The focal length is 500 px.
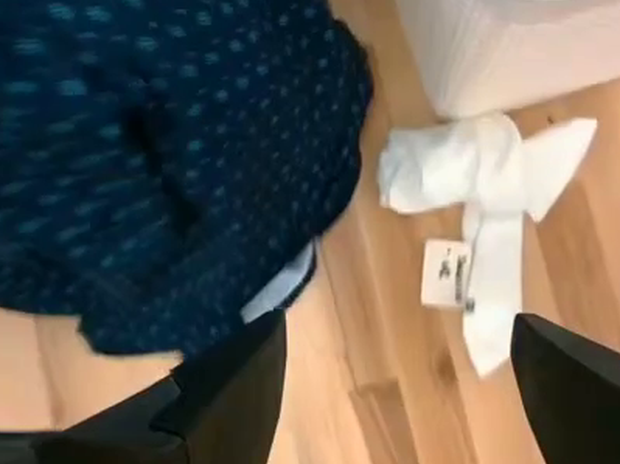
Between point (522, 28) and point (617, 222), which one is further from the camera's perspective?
point (617, 222)

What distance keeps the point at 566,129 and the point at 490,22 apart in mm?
180

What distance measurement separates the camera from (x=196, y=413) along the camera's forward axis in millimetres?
64

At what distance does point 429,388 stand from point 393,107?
0.215m

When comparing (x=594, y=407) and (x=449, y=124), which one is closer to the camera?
(x=594, y=407)

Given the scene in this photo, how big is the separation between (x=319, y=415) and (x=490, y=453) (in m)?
0.130

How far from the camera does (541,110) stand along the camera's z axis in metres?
0.376

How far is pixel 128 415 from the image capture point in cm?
6.4

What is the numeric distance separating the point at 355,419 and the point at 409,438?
0.139ft

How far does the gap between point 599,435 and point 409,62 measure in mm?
359

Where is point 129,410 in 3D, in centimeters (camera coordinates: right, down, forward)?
(-2.3, 2.3, 6.5)

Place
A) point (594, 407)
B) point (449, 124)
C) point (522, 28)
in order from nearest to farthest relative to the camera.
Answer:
point (594, 407) → point (522, 28) → point (449, 124)

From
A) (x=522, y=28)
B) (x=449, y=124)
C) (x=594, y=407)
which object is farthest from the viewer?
(x=449, y=124)

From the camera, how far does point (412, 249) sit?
37.6 cm

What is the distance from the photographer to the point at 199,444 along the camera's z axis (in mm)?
62

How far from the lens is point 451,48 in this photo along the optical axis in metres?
0.271

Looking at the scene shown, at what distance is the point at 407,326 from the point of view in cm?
37.1

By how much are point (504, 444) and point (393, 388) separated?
91 mm

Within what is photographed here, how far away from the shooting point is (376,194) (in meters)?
0.381

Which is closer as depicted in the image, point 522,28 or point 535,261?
point 522,28

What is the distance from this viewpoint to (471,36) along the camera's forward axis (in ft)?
0.755

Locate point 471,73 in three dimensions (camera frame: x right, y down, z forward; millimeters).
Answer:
(85, -83, 258)

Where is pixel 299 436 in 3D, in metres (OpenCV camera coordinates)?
(-0.007, 0.151, 0.369)
